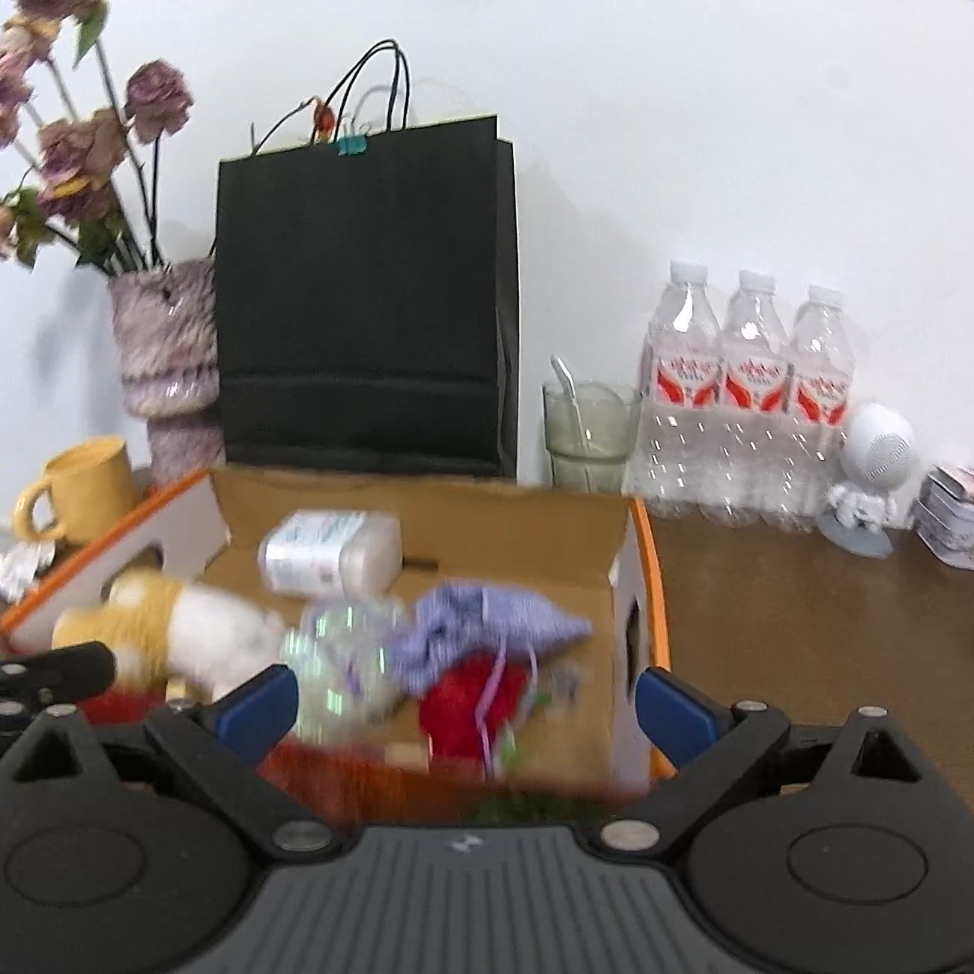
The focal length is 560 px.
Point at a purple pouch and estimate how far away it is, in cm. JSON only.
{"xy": [483, 622], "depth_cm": 22.5}
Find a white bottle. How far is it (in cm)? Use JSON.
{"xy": [333, 555], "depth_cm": 34.1}
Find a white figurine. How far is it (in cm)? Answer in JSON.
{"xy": [873, 465], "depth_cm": 39.3}
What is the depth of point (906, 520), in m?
0.468
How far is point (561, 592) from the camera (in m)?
0.378
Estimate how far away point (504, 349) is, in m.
0.393
